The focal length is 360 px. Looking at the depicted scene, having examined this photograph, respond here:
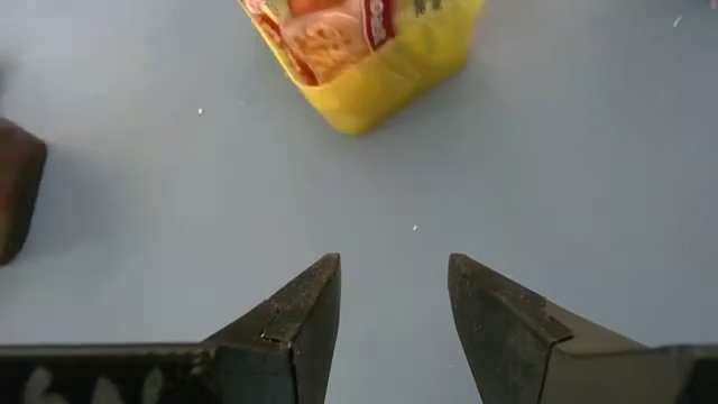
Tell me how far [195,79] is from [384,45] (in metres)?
0.20

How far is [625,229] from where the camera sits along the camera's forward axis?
195 mm

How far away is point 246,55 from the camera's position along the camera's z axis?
1.017ft

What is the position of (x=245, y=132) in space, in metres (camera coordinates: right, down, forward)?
(-0.091, -0.056, 0.281)

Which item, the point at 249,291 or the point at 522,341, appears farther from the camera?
the point at 249,291

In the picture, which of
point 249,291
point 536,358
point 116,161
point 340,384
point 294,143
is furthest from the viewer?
point 116,161

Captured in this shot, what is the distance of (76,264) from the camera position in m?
0.28

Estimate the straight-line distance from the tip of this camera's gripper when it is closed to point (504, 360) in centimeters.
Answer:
4.3

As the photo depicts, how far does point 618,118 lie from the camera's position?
0.708ft

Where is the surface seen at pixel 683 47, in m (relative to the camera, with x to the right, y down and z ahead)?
(0.197, -0.097, 0.221)

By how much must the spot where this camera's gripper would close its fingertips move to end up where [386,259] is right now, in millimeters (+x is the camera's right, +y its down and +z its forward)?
(5, 14, 111)

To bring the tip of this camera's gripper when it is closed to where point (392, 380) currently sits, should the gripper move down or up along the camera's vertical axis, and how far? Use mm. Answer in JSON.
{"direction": "down", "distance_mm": 77}

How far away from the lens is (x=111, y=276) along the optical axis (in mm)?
266

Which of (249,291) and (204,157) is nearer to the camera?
(249,291)

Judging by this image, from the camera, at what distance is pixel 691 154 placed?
0.655 feet

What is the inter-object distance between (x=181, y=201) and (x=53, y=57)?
10.40 inches

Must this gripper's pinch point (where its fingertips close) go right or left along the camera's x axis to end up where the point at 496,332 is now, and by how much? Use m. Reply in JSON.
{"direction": "right", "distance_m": 0.018}

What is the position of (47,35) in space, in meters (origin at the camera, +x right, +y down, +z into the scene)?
(-0.346, -0.187, 0.395)

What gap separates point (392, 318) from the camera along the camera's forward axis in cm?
20.9

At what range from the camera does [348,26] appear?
0.18m

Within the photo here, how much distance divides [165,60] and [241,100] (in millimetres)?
107

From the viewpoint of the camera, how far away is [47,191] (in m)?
0.31

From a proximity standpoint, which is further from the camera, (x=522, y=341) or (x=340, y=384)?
(x=340, y=384)

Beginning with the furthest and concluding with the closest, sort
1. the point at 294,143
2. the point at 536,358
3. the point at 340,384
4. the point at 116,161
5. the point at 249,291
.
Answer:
1. the point at 116,161
2. the point at 294,143
3. the point at 249,291
4. the point at 340,384
5. the point at 536,358

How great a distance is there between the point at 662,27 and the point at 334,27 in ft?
0.69

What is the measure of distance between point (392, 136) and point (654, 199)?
0.15m

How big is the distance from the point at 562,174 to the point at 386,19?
0.437 ft
